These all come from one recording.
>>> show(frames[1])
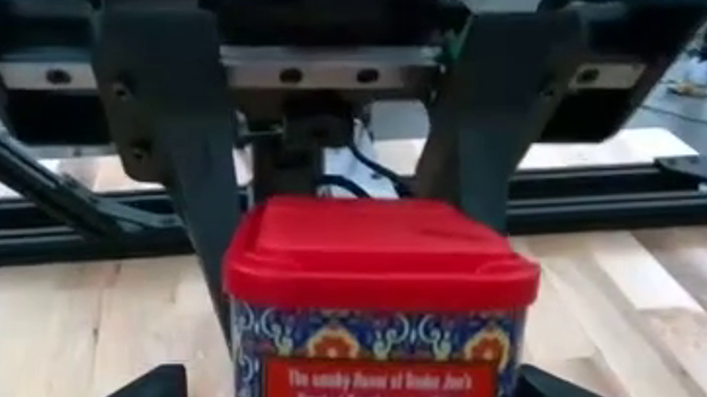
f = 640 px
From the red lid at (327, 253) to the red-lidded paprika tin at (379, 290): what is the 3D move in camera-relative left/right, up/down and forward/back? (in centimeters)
right 0.7 cm, down 0.5 cm, back 0.3 cm
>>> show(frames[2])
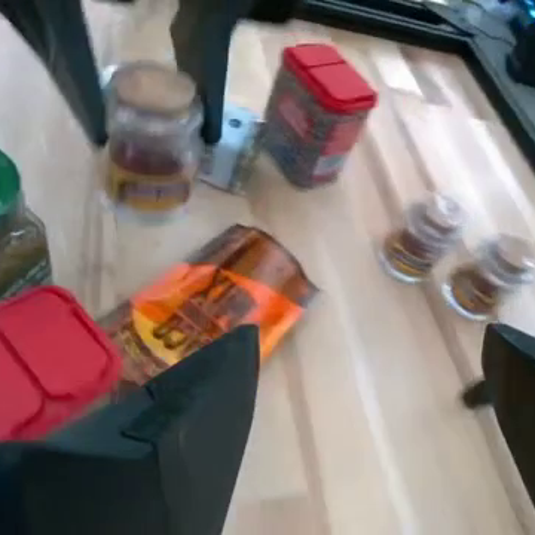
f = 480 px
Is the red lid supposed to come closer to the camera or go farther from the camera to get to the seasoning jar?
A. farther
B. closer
B. closer
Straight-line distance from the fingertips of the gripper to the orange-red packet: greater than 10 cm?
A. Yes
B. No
A. Yes
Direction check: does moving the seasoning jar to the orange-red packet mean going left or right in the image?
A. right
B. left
A. right
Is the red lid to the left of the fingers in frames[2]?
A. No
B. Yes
B. Yes
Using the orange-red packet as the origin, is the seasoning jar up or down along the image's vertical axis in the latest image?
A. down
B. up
B. up
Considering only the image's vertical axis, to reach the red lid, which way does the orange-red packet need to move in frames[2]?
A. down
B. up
B. up
